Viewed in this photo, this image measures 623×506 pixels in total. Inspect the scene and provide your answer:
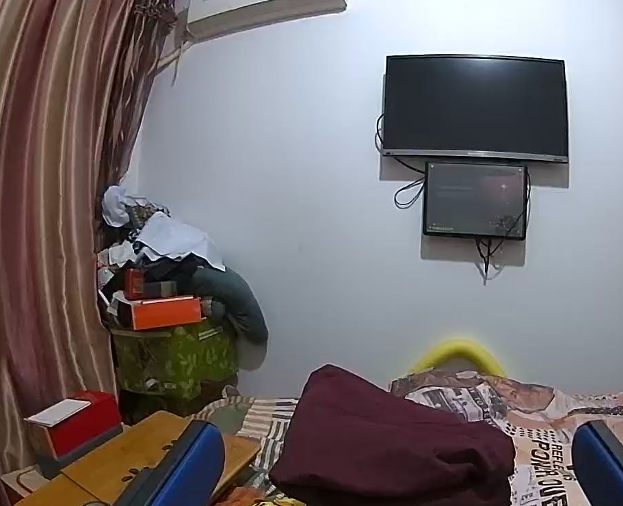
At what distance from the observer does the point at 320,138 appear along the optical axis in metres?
1.795

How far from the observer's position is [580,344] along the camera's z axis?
1.404 m

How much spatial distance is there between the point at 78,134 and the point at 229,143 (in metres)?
0.747

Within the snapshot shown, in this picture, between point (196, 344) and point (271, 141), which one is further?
point (271, 141)

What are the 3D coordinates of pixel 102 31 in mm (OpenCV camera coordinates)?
(-1127, -1148, 1755)

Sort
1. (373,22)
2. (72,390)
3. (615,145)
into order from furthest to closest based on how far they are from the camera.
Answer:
(373,22), (72,390), (615,145)

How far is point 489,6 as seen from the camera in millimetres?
1509

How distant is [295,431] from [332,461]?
65 mm

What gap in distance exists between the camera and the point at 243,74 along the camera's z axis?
195.0 centimetres

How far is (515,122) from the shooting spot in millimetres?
1436

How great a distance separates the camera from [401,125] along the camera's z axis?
5.253 ft

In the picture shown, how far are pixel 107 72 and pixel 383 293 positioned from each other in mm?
1758

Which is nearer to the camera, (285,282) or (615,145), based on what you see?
(615,145)

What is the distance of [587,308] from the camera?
4.571 ft

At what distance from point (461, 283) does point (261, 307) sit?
89.2 cm

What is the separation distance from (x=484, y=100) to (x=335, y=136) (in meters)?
0.638

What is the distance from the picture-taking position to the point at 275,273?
188.0 cm

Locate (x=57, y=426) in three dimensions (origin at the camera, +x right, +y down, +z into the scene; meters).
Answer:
(-0.693, 0.411, 0.892)

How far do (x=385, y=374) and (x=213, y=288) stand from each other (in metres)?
0.802

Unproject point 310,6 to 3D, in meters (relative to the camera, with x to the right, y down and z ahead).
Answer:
(-0.062, -1.183, 1.778)

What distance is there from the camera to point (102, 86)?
1.818 m

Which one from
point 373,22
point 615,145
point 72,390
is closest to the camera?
point 615,145

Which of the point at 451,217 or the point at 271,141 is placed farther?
the point at 271,141
